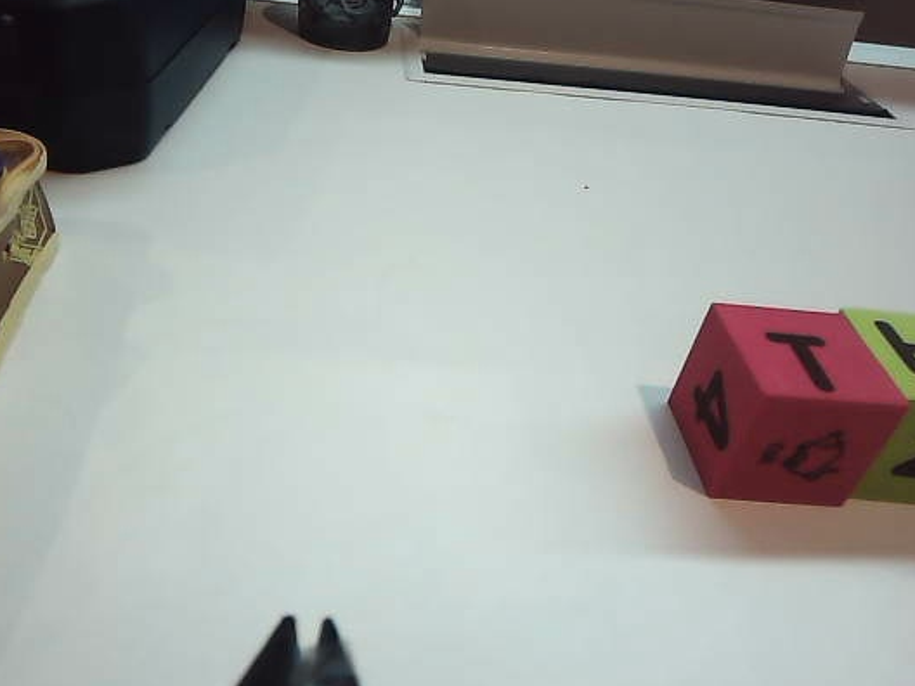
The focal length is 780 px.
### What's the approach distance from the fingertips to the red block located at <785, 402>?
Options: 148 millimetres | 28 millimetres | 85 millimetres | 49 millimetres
148 millimetres

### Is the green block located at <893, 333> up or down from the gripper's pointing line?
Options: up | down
down

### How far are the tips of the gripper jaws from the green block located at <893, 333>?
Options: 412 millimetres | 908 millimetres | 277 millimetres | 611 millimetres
277 millimetres

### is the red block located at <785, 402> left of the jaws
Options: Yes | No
No

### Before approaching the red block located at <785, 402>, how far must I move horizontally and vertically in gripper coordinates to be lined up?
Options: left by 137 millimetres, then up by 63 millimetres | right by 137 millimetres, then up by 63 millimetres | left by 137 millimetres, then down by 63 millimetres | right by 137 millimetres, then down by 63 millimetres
right by 137 millimetres, then down by 63 millimetres

